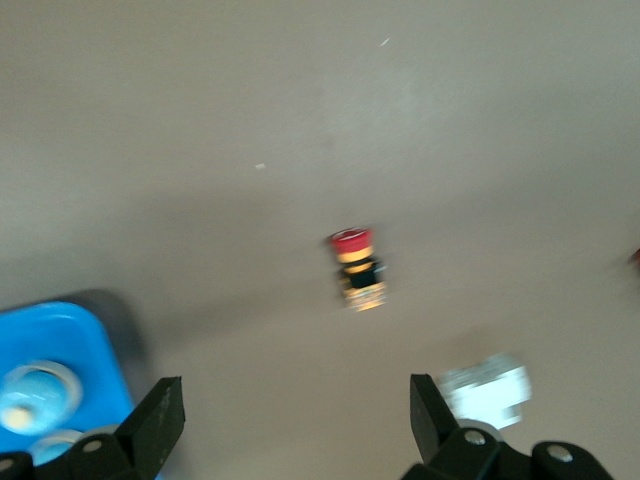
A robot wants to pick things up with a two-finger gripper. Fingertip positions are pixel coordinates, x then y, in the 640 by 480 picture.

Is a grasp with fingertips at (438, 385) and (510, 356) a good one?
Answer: Yes

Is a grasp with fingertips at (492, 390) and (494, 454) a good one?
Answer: No

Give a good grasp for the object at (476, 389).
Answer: [[455, 412], [512, 360]]

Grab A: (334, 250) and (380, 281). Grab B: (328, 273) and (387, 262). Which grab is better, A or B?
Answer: B

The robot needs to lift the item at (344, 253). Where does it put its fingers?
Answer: [[330, 274], [384, 257]]

